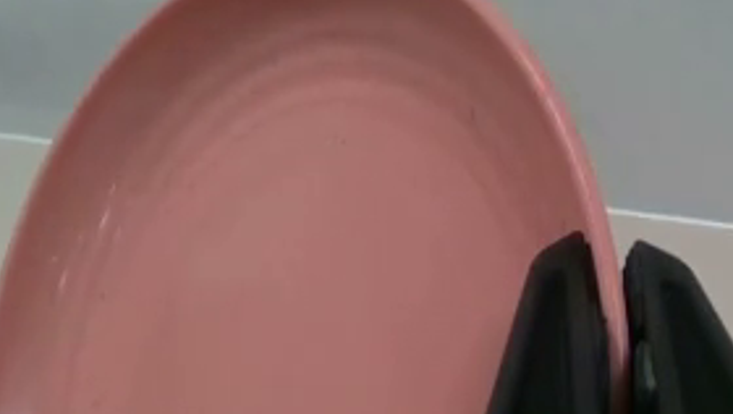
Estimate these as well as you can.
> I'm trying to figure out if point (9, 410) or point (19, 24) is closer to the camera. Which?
point (9, 410)
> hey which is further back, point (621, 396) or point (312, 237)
point (312, 237)
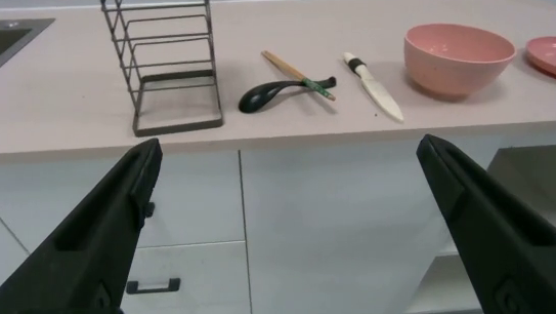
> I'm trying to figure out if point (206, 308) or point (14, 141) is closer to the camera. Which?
point (14, 141)
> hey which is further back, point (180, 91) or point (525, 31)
point (525, 31)
